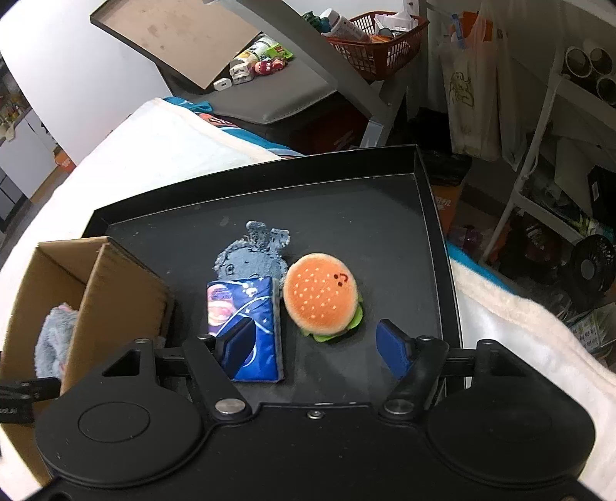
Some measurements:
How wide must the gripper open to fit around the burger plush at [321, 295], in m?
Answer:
Around 0.049 metres, I'd say.
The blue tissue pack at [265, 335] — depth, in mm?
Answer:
180 millimetres.
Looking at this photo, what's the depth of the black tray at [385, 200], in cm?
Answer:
About 24.4 centimetres from the camera.
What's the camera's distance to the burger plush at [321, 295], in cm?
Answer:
It's 18.2 centimetres away.
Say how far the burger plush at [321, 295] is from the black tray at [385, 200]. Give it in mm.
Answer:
Estimated: 111 millimetres.
